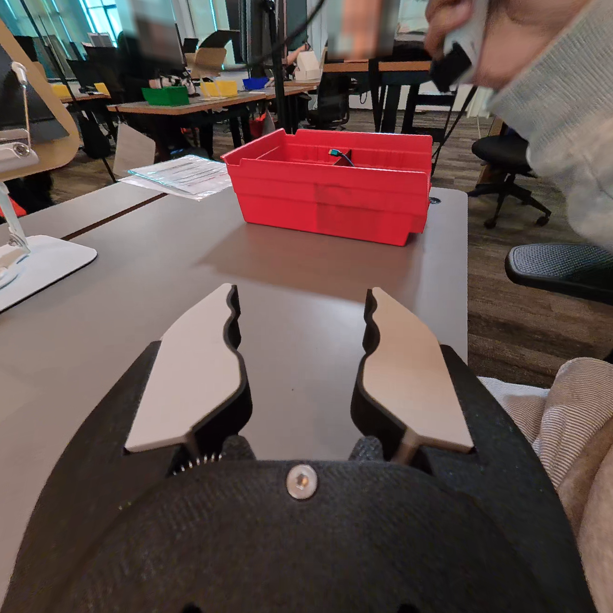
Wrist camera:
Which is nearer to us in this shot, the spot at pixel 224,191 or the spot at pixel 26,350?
The spot at pixel 26,350
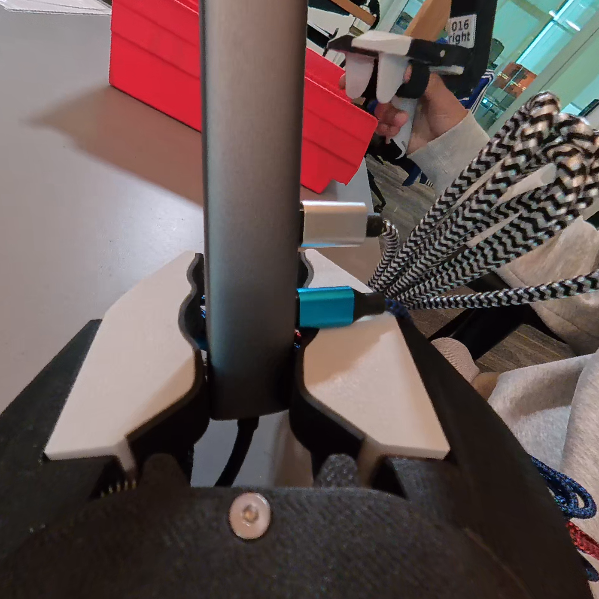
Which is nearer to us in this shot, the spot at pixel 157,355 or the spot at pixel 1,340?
The spot at pixel 157,355
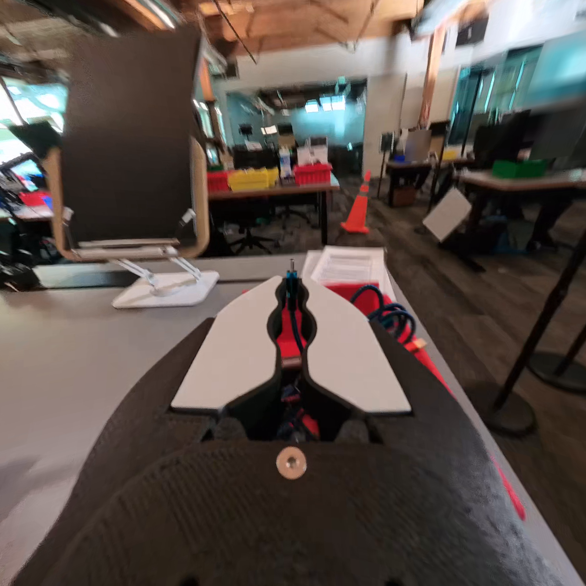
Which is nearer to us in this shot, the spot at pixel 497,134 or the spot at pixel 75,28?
The spot at pixel 497,134
